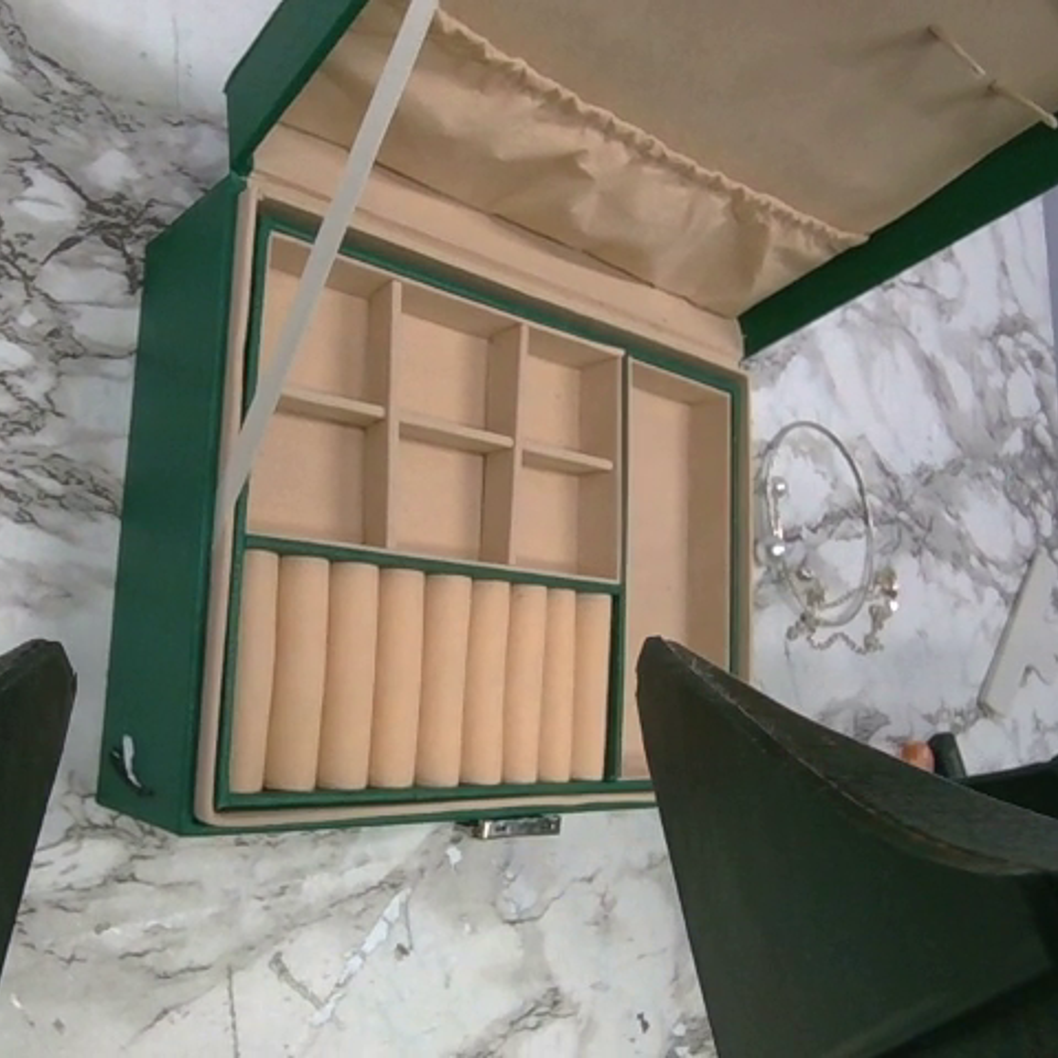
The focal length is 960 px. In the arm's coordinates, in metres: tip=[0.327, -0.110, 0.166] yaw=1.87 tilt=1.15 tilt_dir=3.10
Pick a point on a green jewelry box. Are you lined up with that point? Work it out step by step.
Green jewelry box: pixel (391, 607)
Spot straight below the gripper: (50, 678)
Error right in the image ≈ 0.078 m
Error up in the image ≈ 0.020 m
Image right, in the arm's axes = (cos(yaw), sin(yaw)) = (cos(1.87), sin(1.87)) = (-0.295, 0.956)
Image up, in the arm's axes = (-sin(yaw), cos(yaw)) = (-0.956, -0.295)
Move = error right × image right + error up × image up = 0.078 × (-0.295, 0.956) + 0.020 × (-0.956, -0.295) = (-0.042, 0.069) m
New position = tip + move = (0.327, -0.110) + (-0.042, 0.069) = (0.285, -0.041) m
Length of the move = √((-0.042)² + 0.069²) = 0.081 m
Lined up (within 0.02 m)? 0.081 ≥ 0.02, so no
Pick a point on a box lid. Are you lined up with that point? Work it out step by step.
Box lid: pixel (761, 148)
Spot straight below the gripper: (50, 678)
Error right in the image ≈ 0.169 m
Error up in the image ≈ 0.162 m
Image right, in the arm's axes = (cos(yaw), sin(yaw)) = (cos(1.87), sin(1.87)) = (-0.295, 0.956)
Image up, in the arm's axes = (-sin(yaw), cos(yaw)) = (-0.956, -0.295)
Move = error right × image right + error up × image up = 0.169 × (-0.295, 0.956) + 0.162 × (-0.956, -0.295) = (-0.205, 0.114) m
New position = tip + move = (0.327, -0.110) + (-0.205, 0.114) = (0.122, 0.004) m
Length of the move = √((-0.205)² + 0.114²) = 0.235 m
Lined up (within 0.02 m)? 0.235 ≥ 0.02, so no
